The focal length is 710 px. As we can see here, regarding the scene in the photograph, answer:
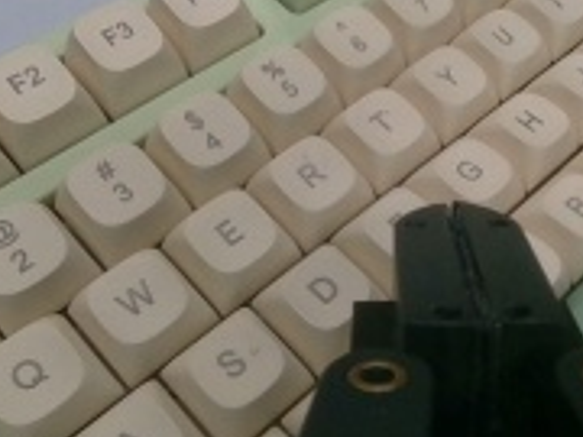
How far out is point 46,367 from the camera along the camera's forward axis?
0.11 m

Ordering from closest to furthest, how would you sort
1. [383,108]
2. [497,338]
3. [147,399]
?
[497,338] → [147,399] → [383,108]

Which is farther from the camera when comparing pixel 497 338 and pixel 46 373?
pixel 46 373

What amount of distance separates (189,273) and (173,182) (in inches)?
0.74

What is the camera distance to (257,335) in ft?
0.37

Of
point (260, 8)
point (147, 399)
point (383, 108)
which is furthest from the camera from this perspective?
point (260, 8)

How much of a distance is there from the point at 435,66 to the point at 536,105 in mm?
22

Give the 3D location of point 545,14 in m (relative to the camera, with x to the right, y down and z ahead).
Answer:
(0.058, -0.047, 0.155)

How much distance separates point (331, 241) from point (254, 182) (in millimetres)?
18

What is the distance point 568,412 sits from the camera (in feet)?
0.20

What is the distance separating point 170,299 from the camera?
11.7 cm

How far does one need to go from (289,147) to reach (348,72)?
0.02 metres

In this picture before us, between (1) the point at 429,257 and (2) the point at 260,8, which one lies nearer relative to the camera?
(1) the point at 429,257

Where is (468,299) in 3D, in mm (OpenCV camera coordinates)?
(20, 9, 77)

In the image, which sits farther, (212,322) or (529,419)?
(212,322)

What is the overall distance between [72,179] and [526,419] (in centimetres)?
8.5

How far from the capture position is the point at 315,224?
0.13 meters

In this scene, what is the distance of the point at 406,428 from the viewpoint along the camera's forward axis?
0.06 metres

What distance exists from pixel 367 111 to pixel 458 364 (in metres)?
0.07

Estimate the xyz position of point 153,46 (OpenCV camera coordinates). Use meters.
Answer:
(-0.026, -0.033, 0.140)

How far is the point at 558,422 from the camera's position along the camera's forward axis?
0.211ft

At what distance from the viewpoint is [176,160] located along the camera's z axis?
0.13 meters

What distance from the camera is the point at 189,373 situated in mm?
110
